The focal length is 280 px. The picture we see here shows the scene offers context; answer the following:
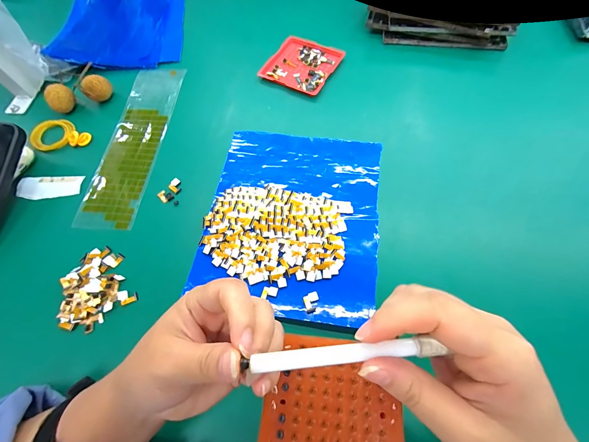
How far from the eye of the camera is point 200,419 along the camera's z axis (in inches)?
9.93

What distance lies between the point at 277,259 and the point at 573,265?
0.997ft

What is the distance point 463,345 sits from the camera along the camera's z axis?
12.1cm

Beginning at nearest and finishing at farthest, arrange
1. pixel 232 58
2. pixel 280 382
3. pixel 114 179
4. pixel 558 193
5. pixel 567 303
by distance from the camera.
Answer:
pixel 280 382
pixel 567 303
pixel 558 193
pixel 114 179
pixel 232 58

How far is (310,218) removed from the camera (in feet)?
1.064

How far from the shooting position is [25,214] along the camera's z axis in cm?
34.8

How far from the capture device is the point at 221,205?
337mm

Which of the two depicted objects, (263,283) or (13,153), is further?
(13,153)

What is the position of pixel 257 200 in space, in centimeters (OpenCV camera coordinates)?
(-4.4, -2.4, 33.8)

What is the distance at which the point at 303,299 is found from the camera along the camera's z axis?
0.286 m

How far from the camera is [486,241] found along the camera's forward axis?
308mm

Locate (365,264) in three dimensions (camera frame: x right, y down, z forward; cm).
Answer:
(7.5, 4.6, 30.0)

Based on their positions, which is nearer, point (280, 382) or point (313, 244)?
point (280, 382)

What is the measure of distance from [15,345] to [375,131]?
529mm

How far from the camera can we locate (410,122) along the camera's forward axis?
381 millimetres

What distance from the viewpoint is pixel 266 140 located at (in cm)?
38.2

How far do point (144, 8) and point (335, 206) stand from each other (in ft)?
1.807

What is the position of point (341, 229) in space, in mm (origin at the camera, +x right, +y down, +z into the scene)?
(53, 10, 318)

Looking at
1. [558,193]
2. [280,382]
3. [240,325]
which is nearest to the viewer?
[240,325]

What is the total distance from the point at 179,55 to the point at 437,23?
40.4 cm

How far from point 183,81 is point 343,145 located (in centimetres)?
27.3

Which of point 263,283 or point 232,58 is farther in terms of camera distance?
point 232,58

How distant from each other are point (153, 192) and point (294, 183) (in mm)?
174
